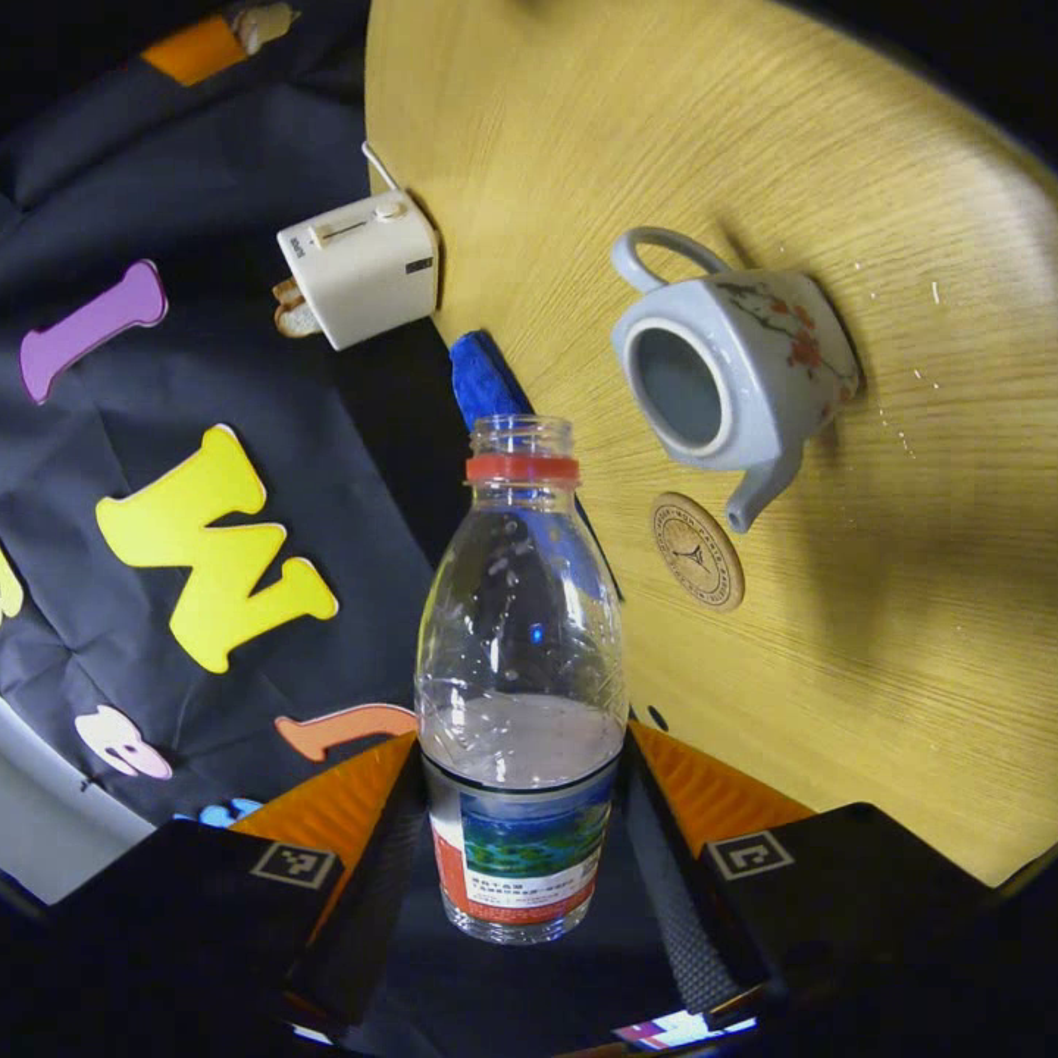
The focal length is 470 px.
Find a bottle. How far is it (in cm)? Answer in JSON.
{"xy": [517, 641], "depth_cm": 10.0}
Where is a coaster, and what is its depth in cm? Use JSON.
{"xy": [686, 534], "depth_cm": 33.9}
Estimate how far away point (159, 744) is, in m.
0.61
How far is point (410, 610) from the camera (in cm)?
65.2
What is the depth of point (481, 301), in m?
0.42
